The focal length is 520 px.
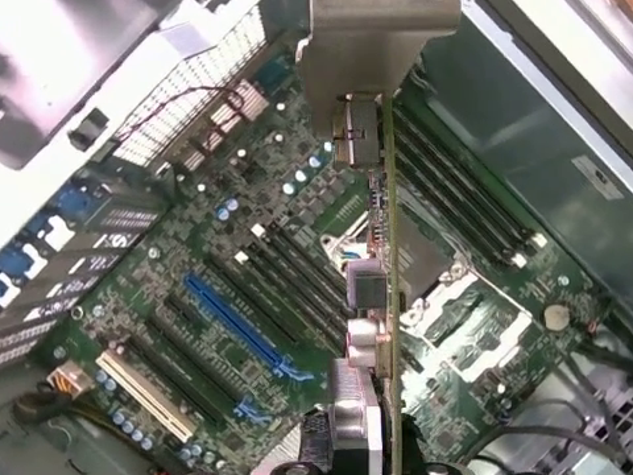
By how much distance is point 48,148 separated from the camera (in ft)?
0.741

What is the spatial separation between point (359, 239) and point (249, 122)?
0.360 ft

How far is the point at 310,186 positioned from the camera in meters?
0.375

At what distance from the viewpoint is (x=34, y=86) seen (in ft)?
1.279

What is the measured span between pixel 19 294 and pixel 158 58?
14.6 centimetres

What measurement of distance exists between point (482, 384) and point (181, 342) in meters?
0.221

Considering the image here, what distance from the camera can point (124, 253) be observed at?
14.73 inches

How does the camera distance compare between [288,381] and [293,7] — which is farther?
[288,381]

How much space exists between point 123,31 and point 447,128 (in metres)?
0.245

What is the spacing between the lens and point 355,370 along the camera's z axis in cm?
13.7

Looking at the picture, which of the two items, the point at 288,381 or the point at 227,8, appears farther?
the point at 288,381

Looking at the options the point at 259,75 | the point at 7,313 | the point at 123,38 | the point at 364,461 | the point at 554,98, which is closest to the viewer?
the point at 364,461

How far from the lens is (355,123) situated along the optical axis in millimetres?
119

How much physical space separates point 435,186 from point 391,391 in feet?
0.894

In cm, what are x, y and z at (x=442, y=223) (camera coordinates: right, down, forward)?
(9.1, -1.0, 37.3)

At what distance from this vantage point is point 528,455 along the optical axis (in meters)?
0.388

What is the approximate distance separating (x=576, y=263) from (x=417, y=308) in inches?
4.87

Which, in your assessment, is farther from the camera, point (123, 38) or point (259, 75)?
point (123, 38)

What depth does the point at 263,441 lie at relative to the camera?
374mm

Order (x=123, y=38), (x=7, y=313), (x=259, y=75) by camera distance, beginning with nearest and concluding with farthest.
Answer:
(x=7, y=313) → (x=259, y=75) → (x=123, y=38)

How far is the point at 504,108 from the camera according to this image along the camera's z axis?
279 mm

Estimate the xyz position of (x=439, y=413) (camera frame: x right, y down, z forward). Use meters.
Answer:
(0.092, 0.131, 0.374)

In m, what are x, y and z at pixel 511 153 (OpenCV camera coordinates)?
(0.123, -0.053, 0.329)
